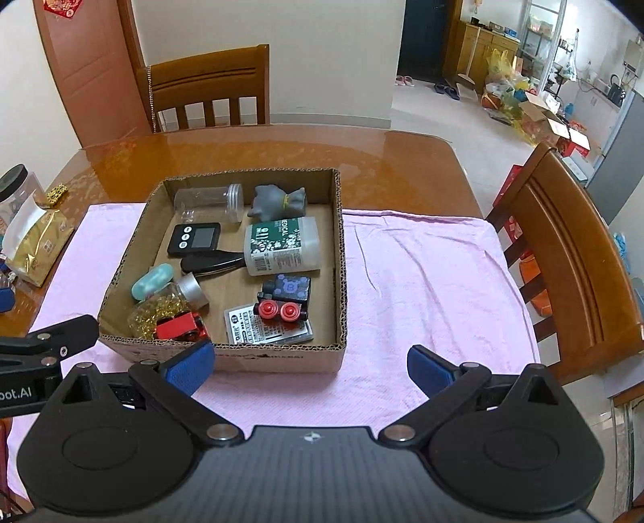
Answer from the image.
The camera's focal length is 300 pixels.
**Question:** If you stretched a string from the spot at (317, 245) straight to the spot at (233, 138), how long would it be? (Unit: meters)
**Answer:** 0.381m

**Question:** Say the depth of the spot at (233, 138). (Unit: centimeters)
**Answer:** 55.0cm

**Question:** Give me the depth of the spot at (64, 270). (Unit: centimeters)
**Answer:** 37.0cm

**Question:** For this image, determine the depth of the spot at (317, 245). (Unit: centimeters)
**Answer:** 31.2cm

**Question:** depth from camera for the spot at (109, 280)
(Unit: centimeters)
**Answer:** 36.0cm

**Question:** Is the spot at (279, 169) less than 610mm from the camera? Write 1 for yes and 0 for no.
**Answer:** 1

